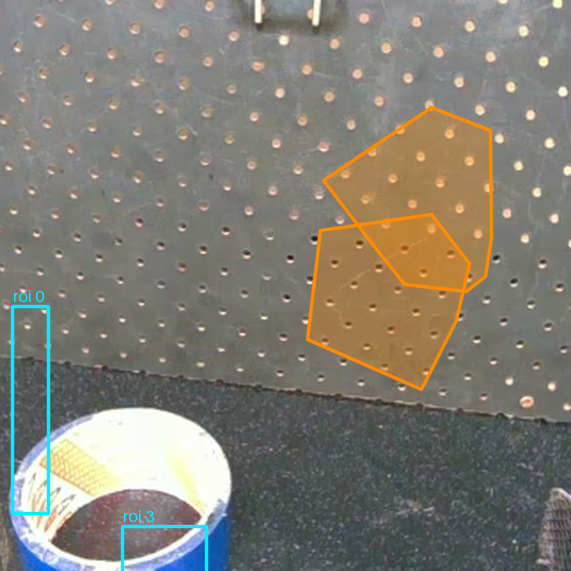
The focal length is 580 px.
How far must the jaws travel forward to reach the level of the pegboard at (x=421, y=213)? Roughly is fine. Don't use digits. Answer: two hundred thirty-nine millimetres
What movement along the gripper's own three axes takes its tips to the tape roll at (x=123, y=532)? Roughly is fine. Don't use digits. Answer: left by seventy-five millimetres, down by one hundred forty-five millimetres, forward by one hundred twenty-two millimetres
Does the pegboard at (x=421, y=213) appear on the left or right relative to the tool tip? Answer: right
